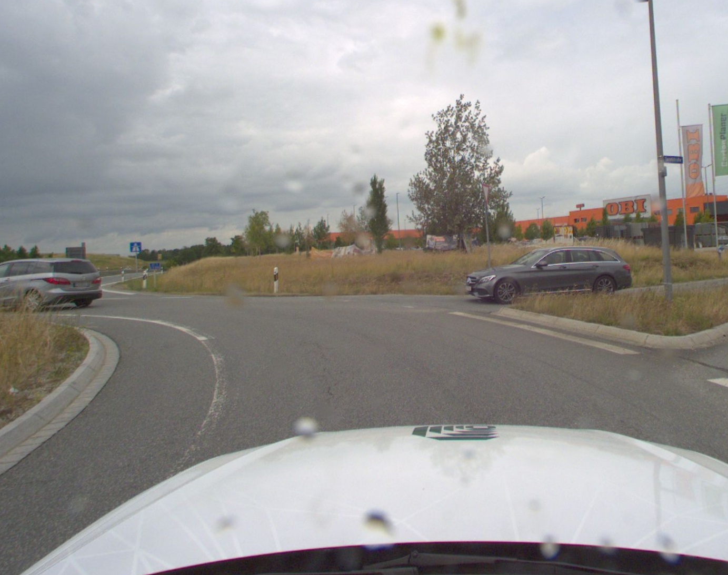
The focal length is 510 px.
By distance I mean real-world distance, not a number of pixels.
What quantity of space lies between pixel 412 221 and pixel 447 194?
9.92ft

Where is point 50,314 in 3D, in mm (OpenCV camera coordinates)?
(-5254, 393, 9893)

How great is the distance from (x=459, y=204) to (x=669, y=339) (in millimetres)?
26285

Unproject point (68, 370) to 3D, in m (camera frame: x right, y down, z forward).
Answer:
(-3.52, 0.95, 7.07)

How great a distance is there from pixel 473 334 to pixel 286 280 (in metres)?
15.8

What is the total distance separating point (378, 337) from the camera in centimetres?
872

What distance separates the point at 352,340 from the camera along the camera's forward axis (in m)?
8.43

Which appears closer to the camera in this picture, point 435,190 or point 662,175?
point 662,175

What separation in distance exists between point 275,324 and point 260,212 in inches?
1865

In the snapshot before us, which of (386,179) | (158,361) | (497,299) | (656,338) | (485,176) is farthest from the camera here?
(386,179)

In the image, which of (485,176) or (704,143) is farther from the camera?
(485,176)

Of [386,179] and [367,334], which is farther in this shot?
[386,179]

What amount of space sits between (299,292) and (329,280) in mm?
3375

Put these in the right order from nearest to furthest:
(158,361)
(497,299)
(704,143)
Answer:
(158,361) → (497,299) → (704,143)

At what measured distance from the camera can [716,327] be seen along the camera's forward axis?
23.9 ft

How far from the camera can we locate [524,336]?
7.93 metres

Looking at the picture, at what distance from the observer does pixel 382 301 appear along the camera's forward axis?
14.6 metres

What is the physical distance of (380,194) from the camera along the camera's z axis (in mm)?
40249

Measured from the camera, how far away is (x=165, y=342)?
9.46m

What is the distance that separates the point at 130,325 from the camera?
39.6 ft

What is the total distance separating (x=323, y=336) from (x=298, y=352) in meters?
1.30

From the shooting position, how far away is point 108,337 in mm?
10614

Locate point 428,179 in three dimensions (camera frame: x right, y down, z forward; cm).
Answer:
(446, -714, 3359)
